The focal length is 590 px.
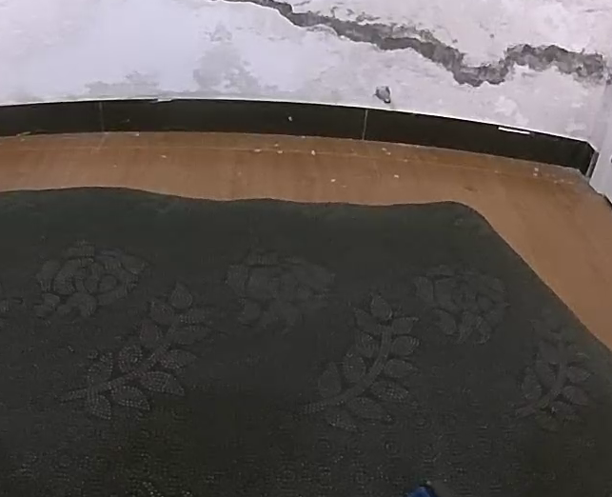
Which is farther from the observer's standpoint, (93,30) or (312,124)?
(312,124)

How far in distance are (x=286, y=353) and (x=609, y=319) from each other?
3.682 feet

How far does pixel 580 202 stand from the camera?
5.629ft

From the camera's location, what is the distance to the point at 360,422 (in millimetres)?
383

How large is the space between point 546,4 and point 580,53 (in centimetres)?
20.4

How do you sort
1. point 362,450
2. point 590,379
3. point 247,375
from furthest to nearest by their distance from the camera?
point 590,379 → point 247,375 → point 362,450

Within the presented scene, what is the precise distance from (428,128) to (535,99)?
383 mm

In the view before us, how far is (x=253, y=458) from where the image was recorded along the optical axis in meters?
0.35

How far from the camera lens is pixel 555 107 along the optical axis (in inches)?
69.92

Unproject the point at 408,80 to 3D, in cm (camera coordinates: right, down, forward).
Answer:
(32.5, -51.3, 171.5)

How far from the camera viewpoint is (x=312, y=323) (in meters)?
0.46

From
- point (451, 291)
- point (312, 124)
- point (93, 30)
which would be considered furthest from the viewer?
point (312, 124)

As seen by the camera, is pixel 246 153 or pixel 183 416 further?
pixel 246 153

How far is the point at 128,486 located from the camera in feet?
1.04

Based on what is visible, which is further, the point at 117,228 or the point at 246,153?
the point at 246,153

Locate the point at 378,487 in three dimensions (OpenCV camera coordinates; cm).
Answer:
(5.0, 14.7, 34.2)

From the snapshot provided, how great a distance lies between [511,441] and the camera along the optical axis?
38.4 cm

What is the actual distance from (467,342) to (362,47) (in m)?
1.36

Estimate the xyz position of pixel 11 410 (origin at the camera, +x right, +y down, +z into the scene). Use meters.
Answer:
(-0.198, 0.108, 0.348)

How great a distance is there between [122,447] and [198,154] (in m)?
1.36

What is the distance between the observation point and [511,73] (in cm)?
171.3

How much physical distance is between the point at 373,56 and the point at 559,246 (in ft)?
2.44

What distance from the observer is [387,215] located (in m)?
0.60
